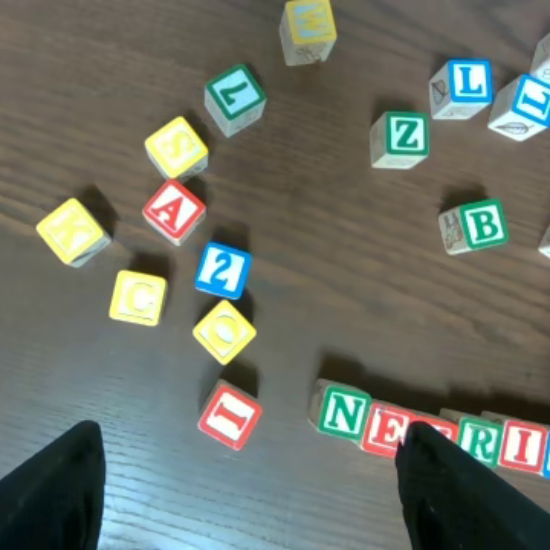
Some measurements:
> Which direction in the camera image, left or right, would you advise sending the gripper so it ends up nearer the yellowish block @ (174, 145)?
left
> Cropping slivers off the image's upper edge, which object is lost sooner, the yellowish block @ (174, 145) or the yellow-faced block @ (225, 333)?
the yellowish block
